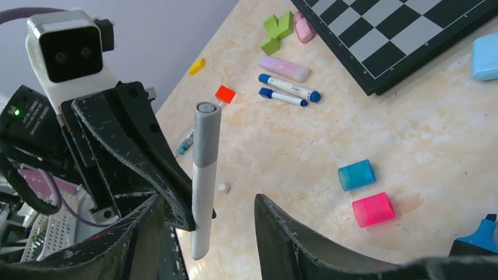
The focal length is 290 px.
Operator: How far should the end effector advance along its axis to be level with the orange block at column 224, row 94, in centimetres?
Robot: 37.9
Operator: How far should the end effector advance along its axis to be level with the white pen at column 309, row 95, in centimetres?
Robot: 23.3
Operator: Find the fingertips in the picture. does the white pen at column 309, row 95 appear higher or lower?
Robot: higher
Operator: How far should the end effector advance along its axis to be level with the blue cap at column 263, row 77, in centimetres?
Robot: 33.7
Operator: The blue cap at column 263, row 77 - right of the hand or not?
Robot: yes
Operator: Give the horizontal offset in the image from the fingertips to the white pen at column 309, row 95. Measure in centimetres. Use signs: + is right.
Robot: 12.8
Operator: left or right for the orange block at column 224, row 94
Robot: right
